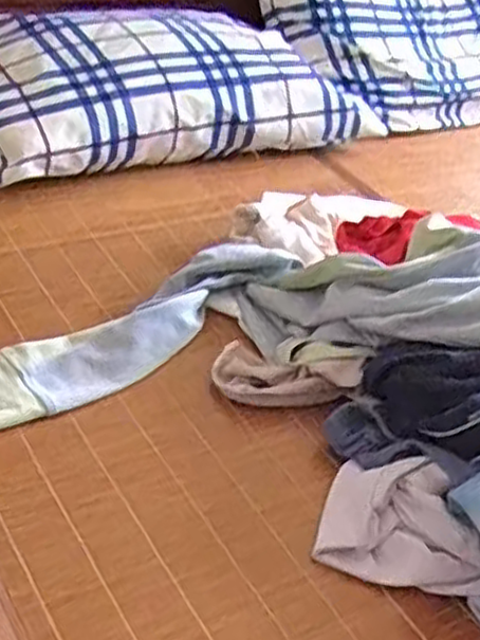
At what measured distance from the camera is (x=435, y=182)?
130.7 cm

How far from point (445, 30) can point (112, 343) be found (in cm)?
103.0

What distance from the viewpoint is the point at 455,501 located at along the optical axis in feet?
1.976

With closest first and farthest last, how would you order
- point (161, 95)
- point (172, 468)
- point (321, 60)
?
point (172, 468)
point (161, 95)
point (321, 60)

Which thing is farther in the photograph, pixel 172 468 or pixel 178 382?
pixel 178 382

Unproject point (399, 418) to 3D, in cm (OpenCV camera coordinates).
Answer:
(14.3, 8.9, 68.3)

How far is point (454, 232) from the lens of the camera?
831 millimetres

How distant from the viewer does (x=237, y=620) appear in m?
0.561

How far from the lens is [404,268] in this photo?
2.584ft

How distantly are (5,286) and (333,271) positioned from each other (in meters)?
0.367

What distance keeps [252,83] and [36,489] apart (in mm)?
734

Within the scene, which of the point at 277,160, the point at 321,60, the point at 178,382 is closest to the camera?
the point at 178,382

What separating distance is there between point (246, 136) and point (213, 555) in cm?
71.4

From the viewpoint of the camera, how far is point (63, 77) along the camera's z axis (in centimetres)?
104.9

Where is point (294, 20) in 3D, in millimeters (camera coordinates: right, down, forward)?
(92, -498, 1379)

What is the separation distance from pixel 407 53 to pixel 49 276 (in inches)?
33.47

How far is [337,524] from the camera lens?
63.0 centimetres

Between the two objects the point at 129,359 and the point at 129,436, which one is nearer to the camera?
the point at 129,436

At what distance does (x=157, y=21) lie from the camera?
116.5 cm

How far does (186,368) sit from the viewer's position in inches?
30.86

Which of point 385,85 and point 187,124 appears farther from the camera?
point 385,85

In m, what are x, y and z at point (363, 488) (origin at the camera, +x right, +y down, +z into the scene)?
(0.107, 0.146, 0.649)

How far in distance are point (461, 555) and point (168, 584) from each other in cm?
23.7
